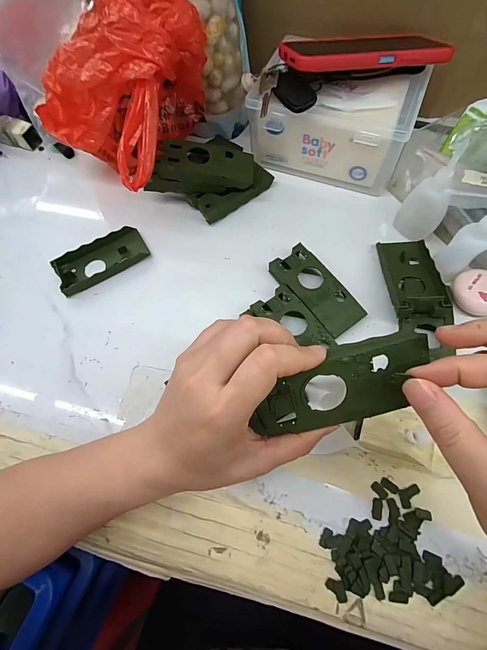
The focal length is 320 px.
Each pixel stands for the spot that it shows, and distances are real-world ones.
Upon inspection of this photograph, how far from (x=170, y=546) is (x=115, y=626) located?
0.47 meters

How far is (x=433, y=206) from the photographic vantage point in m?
0.32

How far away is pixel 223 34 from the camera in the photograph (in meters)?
0.35

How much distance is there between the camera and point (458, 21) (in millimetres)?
350

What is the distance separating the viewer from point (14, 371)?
328 mm

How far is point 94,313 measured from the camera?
0.35m

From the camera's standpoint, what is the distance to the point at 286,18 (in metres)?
0.37

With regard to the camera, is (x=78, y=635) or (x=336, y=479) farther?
(x=78, y=635)

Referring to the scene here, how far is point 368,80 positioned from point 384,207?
0.14 metres

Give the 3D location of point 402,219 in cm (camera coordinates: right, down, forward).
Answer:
(17.8, -11.8, 35.2)

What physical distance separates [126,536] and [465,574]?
0.27m

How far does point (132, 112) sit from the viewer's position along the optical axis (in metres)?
0.30

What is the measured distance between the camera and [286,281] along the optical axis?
13.05 inches

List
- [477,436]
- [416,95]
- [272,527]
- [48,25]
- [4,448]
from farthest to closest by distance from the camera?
[48,25] > [416,95] > [4,448] > [272,527] > [477,436]

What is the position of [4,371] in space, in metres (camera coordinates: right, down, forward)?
(-0.248, 0.048, 0.328)

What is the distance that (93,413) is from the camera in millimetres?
307

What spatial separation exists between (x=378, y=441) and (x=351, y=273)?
0.18 meters

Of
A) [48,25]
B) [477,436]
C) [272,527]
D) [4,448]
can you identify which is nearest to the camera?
[477,436]

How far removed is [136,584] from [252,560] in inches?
18.94

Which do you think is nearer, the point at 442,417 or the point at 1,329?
the point at 442,417

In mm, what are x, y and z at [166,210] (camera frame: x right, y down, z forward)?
(-99, -147, 404)

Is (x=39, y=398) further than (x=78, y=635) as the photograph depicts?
No

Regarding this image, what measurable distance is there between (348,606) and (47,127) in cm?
53.2
